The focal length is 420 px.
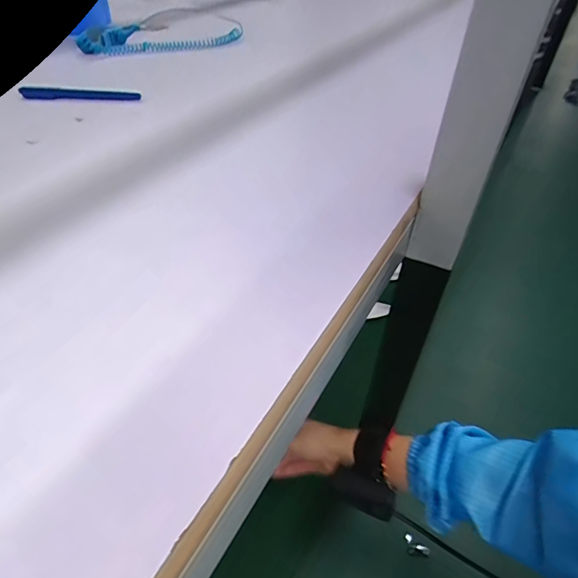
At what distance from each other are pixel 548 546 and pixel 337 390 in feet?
0.979

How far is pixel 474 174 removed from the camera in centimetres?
29.4

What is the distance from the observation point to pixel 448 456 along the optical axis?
1.346ft

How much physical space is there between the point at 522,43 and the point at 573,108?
165.8cm

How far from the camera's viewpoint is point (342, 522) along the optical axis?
23.69 inches

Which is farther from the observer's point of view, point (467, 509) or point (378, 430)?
point (378, 430)

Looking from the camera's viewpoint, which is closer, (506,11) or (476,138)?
(506,11)

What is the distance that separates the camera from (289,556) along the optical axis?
0.587 meters

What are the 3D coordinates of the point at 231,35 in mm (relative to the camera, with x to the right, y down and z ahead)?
(-93, -412, 682)

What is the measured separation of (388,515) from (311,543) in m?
0.198

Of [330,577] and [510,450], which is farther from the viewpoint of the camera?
[330,577]

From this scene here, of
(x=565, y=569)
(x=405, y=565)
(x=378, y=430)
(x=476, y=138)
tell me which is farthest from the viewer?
(x=405, y=565)

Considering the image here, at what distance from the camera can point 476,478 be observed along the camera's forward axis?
39.6 centimetres

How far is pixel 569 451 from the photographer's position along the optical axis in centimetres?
33.1

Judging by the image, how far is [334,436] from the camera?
52.4 centimetres

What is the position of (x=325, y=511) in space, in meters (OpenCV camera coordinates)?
(0.052, 0.322, 0.608)

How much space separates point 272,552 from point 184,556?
50.8 cm

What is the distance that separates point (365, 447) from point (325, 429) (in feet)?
0.196

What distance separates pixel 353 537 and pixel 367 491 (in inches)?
7.12

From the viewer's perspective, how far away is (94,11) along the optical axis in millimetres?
727

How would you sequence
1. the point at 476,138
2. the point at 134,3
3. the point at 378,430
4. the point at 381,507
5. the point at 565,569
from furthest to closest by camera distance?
the point at 134,3, the point at 378,430, the point at 381,507, the point at 565,569, the point at 476,138

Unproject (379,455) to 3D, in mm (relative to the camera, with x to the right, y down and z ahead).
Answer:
(106, 195, 494)

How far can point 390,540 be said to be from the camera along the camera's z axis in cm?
58.5
